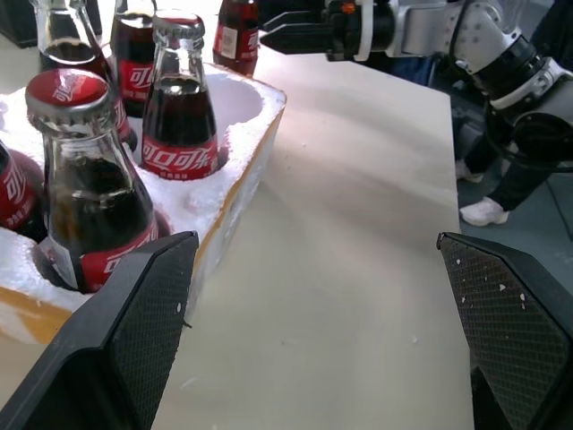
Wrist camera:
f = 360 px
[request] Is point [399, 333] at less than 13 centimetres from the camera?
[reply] no
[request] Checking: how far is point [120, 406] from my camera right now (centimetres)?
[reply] 6.2 centimetres.
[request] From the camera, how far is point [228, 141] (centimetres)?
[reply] Around 25.8 centimetres.
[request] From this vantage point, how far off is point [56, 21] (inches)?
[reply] Around 7.7 inches.
